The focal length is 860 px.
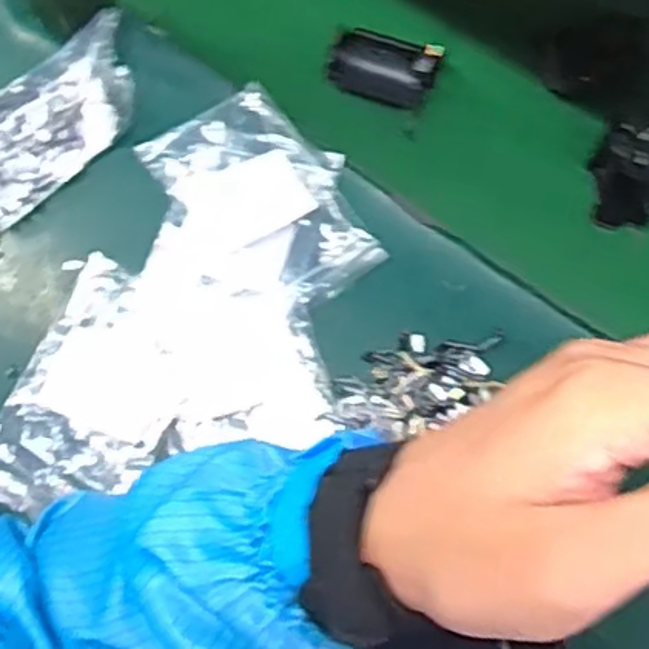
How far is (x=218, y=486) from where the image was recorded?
320mm

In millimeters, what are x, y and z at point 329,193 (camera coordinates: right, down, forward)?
(3, -84, 537)

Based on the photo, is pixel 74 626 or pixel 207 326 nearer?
pixel 74 626

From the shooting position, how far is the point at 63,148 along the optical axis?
0.561 m

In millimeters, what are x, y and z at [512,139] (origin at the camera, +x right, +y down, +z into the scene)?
(128, -127, 569)

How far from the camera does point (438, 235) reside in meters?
0.515

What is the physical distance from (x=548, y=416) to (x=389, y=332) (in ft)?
0.898

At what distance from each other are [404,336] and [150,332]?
154 millimetres

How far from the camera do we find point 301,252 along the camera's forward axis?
1.741ft

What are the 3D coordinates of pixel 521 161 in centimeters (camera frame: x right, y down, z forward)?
(13.4, -11.1, 56.7)

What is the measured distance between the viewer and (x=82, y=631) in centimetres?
34.6

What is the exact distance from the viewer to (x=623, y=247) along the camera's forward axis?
552mm

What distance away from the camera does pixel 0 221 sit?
55.5cm

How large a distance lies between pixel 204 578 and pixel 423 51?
38.1 cm

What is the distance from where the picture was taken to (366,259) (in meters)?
0.518

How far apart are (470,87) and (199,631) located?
398 millimetres

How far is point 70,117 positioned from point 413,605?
16.85 inches

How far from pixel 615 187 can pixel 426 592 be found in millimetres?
350

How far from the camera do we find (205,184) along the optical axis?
21.40 inches
